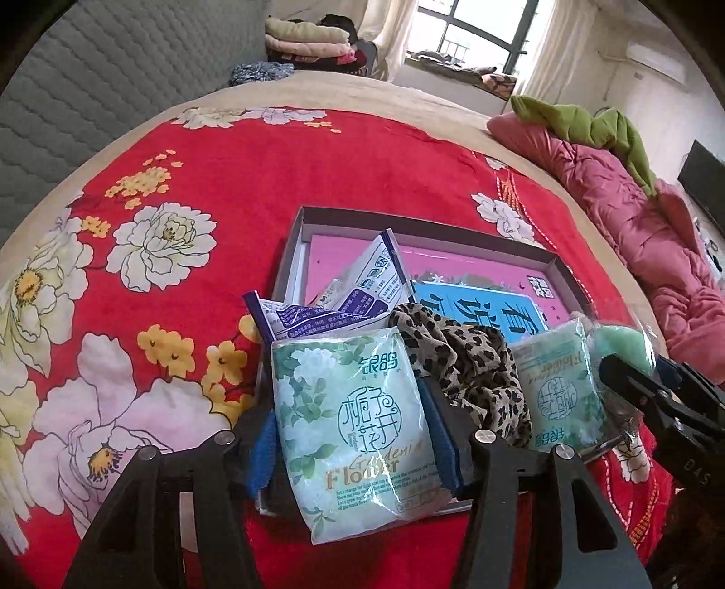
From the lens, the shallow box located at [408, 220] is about 24.9 cm away.
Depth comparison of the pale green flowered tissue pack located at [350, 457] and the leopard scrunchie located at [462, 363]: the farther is the leopard scrunchie.
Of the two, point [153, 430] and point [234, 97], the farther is point [234, 97].
